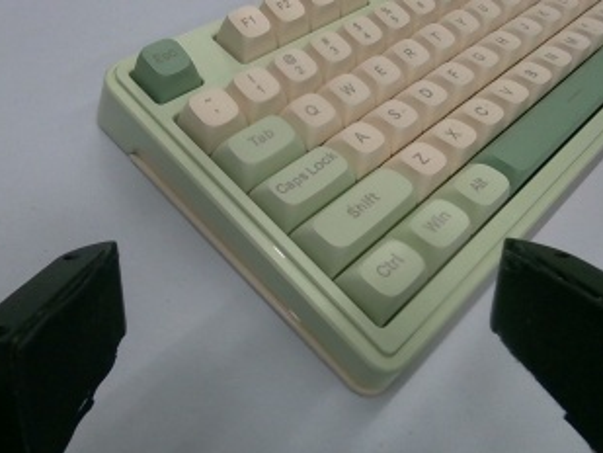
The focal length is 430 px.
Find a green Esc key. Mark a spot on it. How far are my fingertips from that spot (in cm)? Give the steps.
Where the fingertips would meet: at (299, 262), depth ~ 11.4 cm
Green Esc key: at (166, 77), depth ~ 14.3 cm
Forward = object depth - fingertip depth = 14.3 - 11.4 = 2.9 cm
Right of the fingertips ~ -4.2 cm
Down from the fingertips ~ -6.1 cm
Distance = sqrt(forward**2 + right**2 + down**2) = sqrt(2.9**2 + (-4.2)**2 + (-6.1)**2) = 8.0 cm
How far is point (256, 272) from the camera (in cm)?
13.4
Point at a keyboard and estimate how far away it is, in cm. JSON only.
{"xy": [361, 133], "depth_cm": 14.4}
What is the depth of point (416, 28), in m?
0.182
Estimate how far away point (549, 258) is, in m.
0.078
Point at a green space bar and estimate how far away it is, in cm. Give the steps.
Pixel: (537, 133)
Edge pixels: (548, 93), (580, 125)
Size in pixels = sqrt((580 - 548)**2 + (125 - 93)**2) = 45 px
Actual size ~ 1.7 cm
Distance = focal length * actual size / size in pixels = 430 * 1.7 / 45 = 16.2 cm
